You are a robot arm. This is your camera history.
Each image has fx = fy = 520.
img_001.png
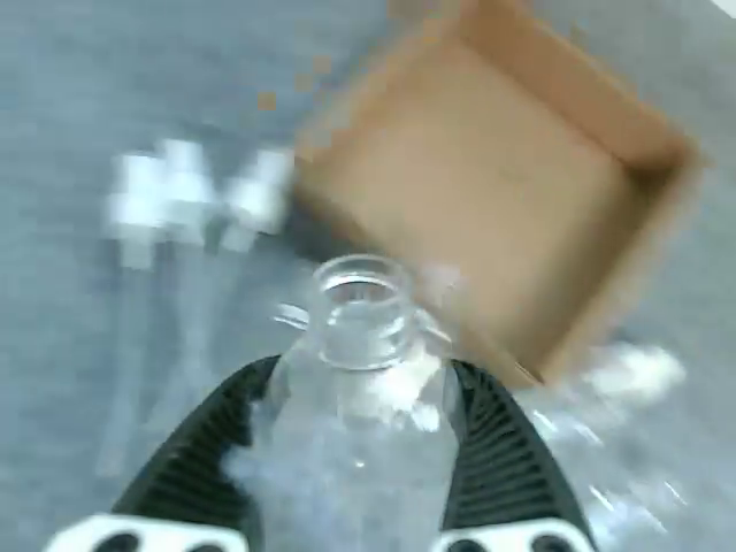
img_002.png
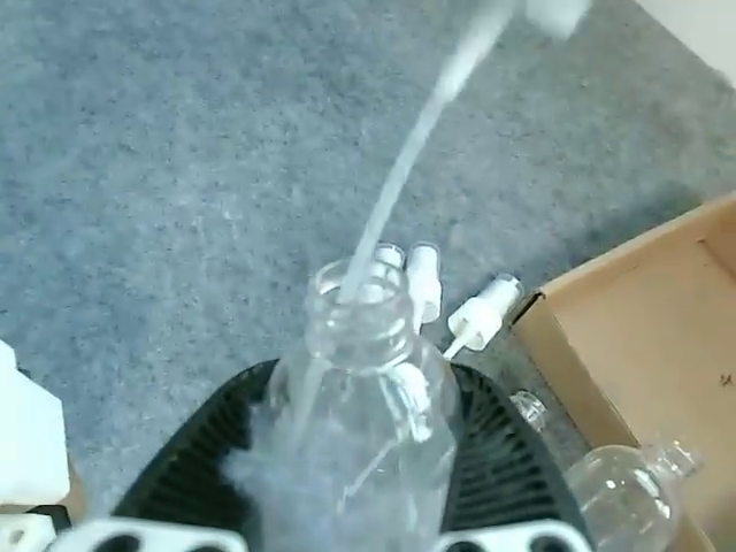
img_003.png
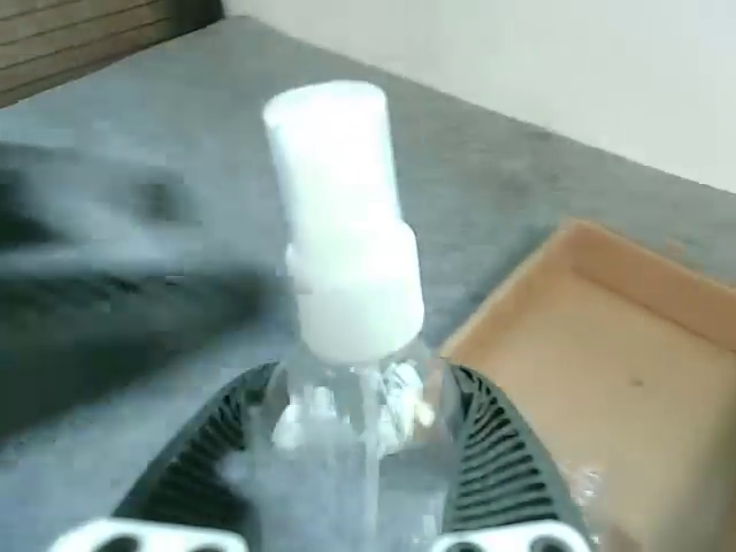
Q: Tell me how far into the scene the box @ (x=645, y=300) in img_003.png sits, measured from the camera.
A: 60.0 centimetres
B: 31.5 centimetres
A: B: 31.5 centimetres
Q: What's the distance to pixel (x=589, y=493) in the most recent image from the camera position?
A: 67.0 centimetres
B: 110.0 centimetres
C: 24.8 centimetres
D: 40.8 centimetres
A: C: 24.8 centimetres
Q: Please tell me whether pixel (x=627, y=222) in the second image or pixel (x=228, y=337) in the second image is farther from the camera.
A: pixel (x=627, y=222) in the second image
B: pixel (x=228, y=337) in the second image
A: A: pixel (x=627, y=222) in the second image
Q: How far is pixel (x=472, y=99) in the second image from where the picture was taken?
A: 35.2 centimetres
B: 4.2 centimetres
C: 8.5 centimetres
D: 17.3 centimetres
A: A: 35.2 centimetres
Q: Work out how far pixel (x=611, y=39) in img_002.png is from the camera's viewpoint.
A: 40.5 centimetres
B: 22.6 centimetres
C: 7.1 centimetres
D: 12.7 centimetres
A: A: 40.5 centimetres
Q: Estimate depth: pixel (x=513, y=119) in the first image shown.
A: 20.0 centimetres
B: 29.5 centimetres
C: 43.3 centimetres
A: B: 29.5 centimetres
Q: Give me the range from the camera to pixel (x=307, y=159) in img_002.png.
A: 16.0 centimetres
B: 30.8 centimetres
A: B: 30.8 centimetres
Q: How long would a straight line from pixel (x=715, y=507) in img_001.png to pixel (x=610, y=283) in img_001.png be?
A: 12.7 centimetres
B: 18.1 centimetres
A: A: 12.7 centimetres
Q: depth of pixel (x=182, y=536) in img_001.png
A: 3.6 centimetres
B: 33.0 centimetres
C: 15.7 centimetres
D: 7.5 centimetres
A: D: 7.5 centimetres
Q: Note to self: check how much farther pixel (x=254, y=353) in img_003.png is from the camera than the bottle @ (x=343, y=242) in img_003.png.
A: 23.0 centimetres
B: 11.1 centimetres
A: A: 23.0 centimetres
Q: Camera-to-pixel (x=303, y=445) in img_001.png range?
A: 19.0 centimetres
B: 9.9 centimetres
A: B: 9.9 centimetres
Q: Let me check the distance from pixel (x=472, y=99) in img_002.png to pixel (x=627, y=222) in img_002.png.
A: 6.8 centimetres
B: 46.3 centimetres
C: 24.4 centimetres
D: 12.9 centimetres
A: D: 12.9 centimetres
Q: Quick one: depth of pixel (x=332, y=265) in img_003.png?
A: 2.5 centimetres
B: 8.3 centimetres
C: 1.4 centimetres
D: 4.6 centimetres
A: B: 8.3 centimetres
